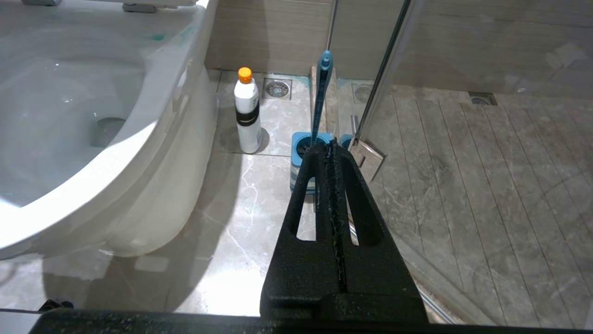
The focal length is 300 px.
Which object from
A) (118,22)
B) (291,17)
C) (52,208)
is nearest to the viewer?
(52,208)

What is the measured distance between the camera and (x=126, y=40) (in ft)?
1.625

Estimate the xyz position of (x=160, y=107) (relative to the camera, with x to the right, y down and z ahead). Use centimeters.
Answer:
(-19.3, -8.2, 41.6)

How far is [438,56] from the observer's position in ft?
1.145

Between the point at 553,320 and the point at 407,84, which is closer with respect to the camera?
the point at 407,84

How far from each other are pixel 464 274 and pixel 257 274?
0.463 meters

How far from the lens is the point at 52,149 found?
55.1 cm

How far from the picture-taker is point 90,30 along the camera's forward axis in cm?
51.9

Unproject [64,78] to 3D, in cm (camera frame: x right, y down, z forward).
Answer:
(-45.3, -17.0, 57.1)

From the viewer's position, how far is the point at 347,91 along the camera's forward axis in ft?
3.100

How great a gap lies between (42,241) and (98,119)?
37.7 cm

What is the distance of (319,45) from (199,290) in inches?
29.16

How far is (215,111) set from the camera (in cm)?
90.3

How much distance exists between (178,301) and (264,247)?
0.214m

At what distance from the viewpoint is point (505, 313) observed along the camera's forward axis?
61.9 centimetres

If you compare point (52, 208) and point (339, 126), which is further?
point (339, 126)

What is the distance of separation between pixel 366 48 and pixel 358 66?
61 mm

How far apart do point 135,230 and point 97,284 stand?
7.50 inches

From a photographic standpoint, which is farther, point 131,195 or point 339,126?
point 339,126

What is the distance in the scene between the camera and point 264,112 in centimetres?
91.0

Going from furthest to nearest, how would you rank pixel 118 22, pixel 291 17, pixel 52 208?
pixel 291 17 > pixel 118 22 > pixel 52 208

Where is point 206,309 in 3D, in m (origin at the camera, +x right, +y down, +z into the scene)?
(-0.195, 0.302, 0.626)

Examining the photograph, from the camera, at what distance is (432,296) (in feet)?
2.046
